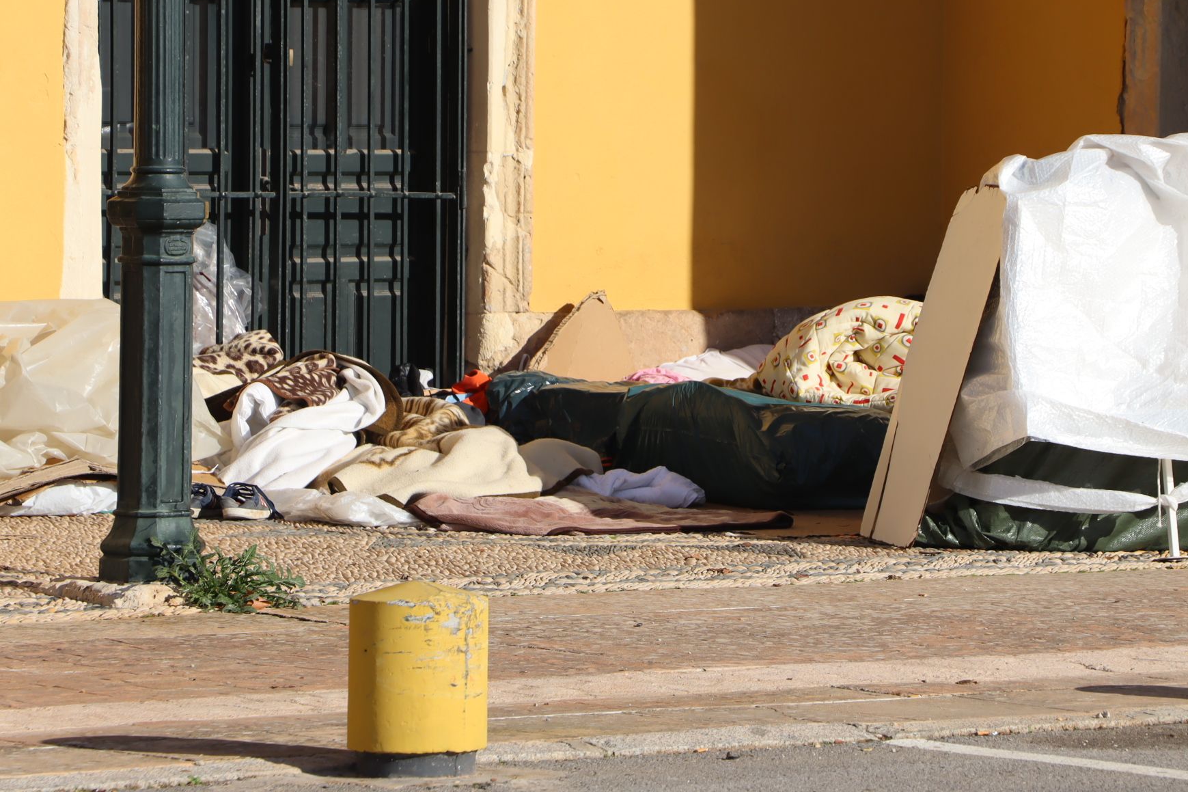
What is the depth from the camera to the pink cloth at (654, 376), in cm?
2420.3
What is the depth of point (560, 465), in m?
19.203
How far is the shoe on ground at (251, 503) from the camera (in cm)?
1789.1
